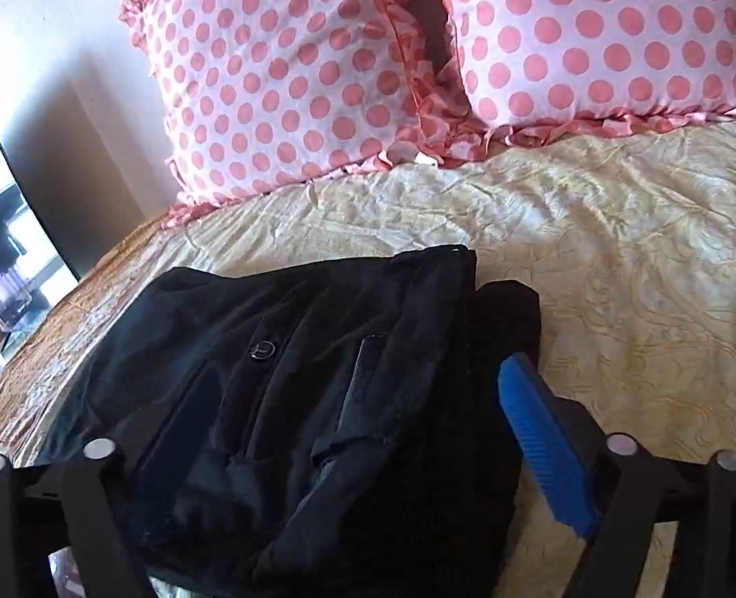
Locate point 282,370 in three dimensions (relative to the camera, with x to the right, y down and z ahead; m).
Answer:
(-0.044, 0.038, 0.215)

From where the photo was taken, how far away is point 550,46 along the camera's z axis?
0.328 meters

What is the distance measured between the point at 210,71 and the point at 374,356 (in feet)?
1.655

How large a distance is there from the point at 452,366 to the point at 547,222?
0.165 m

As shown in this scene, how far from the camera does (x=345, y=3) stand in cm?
40.0

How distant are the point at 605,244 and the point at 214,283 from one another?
1.001 ft

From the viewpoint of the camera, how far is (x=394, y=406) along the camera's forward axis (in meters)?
0.162

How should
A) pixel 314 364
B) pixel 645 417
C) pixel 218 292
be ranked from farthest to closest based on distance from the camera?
1. pixel 218 292
2. pixel 314 364
3. pixel 645 417

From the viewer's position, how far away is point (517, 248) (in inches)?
11.06

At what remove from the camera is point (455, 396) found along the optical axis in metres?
0.165

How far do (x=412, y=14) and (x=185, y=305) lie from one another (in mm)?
450

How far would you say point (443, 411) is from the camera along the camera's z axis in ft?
0.526

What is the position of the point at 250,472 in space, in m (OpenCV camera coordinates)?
(-0.054, 0.082, 0.179)

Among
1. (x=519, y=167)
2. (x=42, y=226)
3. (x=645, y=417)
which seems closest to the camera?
(x=645, y=417)

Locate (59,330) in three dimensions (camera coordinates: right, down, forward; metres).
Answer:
(-0.458, 0.062, 0.500)

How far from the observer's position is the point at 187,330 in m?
0.296

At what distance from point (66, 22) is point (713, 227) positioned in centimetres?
109.2

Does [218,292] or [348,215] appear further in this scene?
[348,215]

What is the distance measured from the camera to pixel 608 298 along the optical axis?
0.208m

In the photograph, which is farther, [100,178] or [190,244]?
[100,178]

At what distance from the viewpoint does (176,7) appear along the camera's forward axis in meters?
0.462

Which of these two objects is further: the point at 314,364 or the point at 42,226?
the point at 42,226

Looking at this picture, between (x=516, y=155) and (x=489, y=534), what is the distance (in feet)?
1.163
